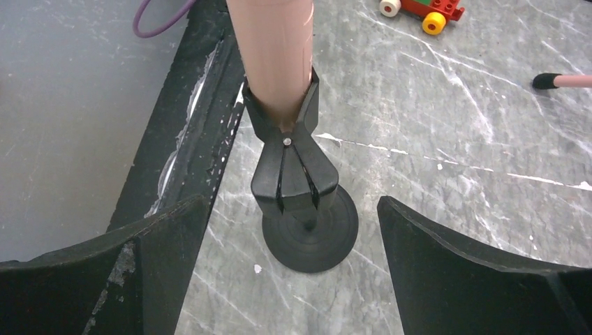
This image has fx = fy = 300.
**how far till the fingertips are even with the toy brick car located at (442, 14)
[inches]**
Approx. 13 inches.

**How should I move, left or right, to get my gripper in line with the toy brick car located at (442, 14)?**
Looks like right.

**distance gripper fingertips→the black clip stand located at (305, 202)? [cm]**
My estimate: 1 centimetre.

